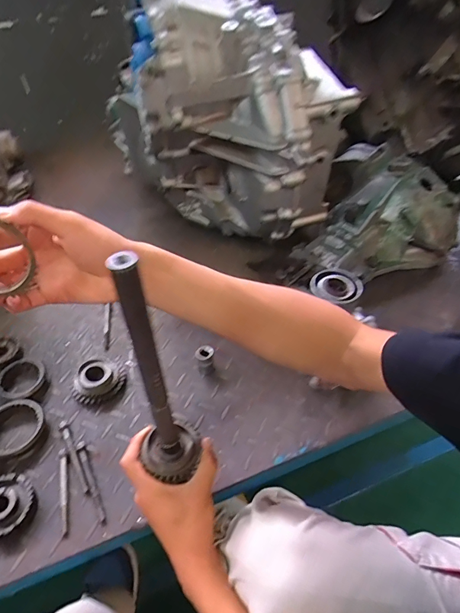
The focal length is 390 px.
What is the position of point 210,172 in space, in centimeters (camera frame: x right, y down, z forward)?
(-3.7, -25.1, 74.8)

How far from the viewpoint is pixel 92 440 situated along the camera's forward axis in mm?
498

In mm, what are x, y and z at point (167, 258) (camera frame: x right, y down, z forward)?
(-60, -45, 376)

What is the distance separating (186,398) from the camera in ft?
1.825

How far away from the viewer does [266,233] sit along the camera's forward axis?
72.4 centimetres

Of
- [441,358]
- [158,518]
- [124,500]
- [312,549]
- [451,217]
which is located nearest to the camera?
[441,358]

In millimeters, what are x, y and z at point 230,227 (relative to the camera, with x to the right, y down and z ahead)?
(1, -156, 783)

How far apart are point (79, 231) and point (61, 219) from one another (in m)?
0.016

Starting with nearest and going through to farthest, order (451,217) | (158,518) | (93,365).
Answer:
(158,518) < (93,365) < (451,217)

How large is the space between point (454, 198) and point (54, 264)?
672 mm

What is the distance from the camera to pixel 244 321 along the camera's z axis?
39.0 centimetres

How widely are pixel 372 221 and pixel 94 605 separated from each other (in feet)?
2.294

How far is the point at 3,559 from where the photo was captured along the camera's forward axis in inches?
16.08

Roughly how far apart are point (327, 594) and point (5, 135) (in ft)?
3.397

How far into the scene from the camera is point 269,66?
1.757 ft

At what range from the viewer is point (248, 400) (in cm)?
54.0

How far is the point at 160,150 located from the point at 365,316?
406mm

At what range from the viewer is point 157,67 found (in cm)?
51.3

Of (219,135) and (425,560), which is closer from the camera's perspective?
(425,560)

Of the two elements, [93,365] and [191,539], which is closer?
[191,539]

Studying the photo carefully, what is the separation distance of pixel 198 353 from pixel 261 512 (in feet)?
0.769

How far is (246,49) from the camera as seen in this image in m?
0.550
